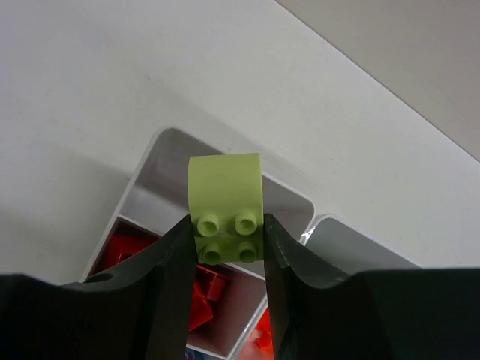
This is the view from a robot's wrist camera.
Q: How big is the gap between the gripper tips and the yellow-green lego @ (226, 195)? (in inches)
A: Around 0.9 in to the yellow-green lego @ (226, 195).
